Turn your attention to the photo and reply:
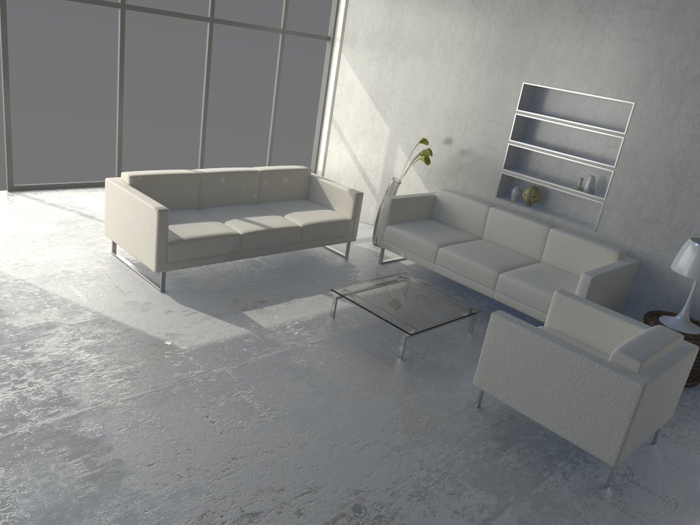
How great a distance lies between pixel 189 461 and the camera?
8.54ft

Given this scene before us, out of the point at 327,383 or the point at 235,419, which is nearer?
the point at 235,419

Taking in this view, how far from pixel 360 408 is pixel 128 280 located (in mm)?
1999

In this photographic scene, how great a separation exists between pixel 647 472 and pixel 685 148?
91.4 inches

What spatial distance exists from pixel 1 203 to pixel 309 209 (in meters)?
2.68

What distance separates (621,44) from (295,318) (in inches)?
121

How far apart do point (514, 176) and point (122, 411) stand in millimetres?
3668

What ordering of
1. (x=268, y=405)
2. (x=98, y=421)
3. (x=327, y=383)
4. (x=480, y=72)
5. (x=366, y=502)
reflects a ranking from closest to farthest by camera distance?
(x=366, y=502) < (x=98, y=421) < (x=268, y=405) < (x=327, y=383) < (x=480, y=72)

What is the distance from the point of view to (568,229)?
4881 mm

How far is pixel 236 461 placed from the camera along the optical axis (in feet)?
8.70

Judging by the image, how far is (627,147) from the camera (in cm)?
447

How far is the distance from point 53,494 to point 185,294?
194 cm

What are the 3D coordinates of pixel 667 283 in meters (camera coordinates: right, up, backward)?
(2.30, -0.15, -4.40)

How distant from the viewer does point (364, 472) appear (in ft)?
8.91

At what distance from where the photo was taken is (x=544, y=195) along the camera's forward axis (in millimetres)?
5220

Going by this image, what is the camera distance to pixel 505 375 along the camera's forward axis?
3111mm

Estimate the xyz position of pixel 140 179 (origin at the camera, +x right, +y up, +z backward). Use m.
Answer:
(-1.50, 0.59, -4.34)

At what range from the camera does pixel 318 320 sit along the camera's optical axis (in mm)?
4078

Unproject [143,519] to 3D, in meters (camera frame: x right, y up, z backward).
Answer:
(-0.78, -0.96, -2.27)

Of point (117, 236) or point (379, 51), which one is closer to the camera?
point (117, 236)

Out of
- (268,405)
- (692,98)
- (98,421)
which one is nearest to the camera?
(98,421)

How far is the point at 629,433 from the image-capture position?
2714 mm
